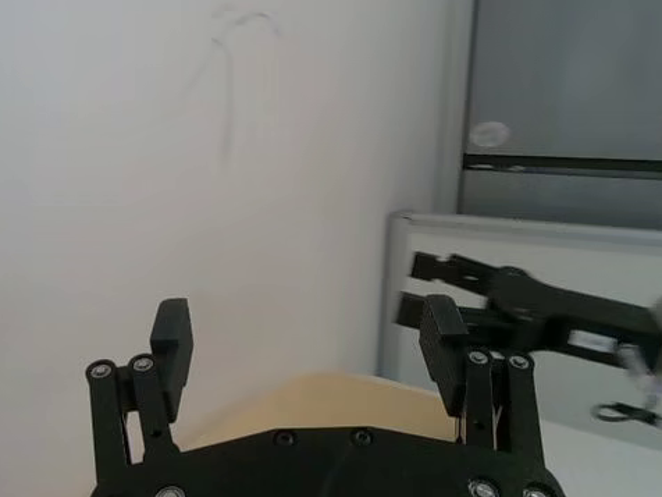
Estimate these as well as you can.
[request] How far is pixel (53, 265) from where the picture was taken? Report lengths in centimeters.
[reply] 35.5
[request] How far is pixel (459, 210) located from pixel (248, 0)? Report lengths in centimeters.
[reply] 68.3
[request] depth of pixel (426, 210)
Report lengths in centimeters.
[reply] 102.4
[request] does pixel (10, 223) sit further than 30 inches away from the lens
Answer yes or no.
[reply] No
